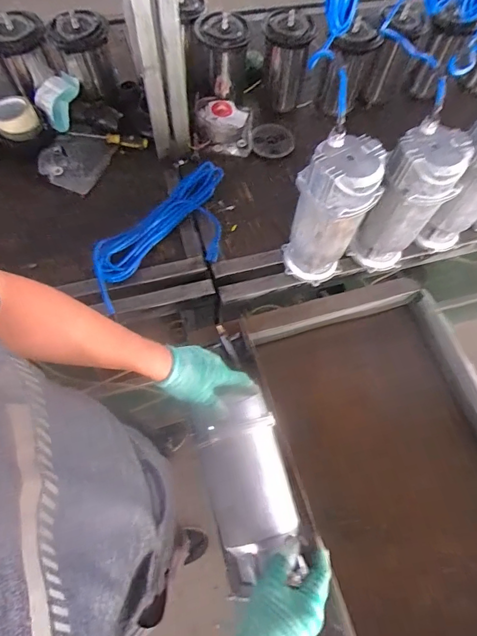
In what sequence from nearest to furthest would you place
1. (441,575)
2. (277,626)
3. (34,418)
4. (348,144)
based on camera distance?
(34,418) → (277,626) → (348,144) → (441,575)

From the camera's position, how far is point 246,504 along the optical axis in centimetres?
56.8

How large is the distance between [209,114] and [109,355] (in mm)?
786

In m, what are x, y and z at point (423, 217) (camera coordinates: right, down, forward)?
(0.358, -0.195, 0.725)

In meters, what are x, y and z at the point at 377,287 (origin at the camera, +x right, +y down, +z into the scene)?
(0.320, -0.071, 0.862)

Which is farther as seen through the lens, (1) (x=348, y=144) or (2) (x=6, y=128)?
(2) (x=6, y=128)

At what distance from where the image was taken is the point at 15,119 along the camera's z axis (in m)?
0.903

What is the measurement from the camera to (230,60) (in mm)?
987

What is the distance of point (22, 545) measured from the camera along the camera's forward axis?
0.238 metres

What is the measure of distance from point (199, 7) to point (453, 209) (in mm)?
815

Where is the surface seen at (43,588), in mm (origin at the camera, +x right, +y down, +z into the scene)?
(-129, 179, 247)

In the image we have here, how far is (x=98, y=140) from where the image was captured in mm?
1008

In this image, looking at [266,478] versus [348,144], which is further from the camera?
[348,144]

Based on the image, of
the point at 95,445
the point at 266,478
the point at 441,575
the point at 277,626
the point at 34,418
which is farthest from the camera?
the point at 441,575

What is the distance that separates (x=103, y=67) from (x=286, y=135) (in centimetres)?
51.5

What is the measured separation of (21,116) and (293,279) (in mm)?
758

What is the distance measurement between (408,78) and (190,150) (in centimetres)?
72.2

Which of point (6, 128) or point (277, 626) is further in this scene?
point (6, 128)

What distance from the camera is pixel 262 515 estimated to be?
54.9cm

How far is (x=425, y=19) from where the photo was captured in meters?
0.956

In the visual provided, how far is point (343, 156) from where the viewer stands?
2.022ft

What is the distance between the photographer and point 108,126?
1.012 m

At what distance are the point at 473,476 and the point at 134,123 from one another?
120.0cm
